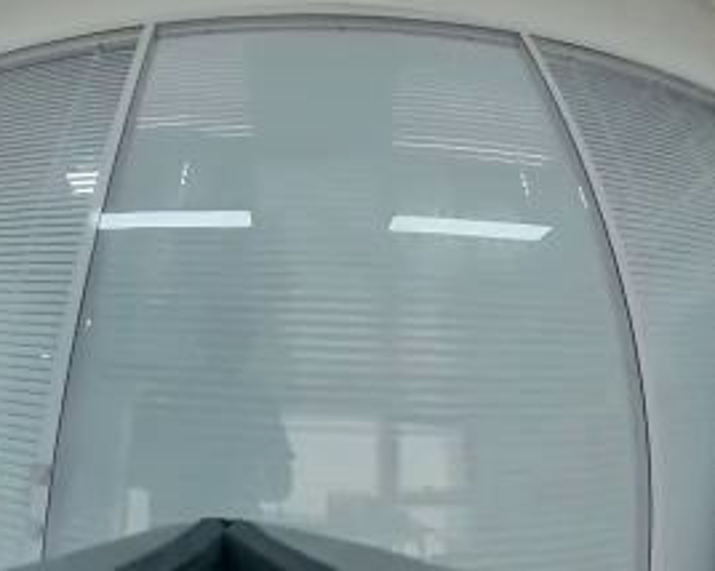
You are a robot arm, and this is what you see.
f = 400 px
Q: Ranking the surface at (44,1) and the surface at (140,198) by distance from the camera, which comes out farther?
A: surface at (44,1)
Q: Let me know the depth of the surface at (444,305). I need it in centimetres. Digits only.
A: 76.8
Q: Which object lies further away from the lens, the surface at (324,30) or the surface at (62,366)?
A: surface at (324,30)
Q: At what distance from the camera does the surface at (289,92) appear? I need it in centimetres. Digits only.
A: 94.7
